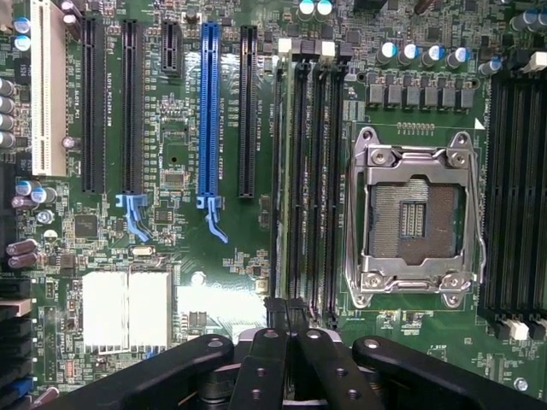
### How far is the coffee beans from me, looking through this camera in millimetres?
This photo doesn't show any coffee beans.

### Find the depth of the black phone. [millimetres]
I can't spot any black phone.

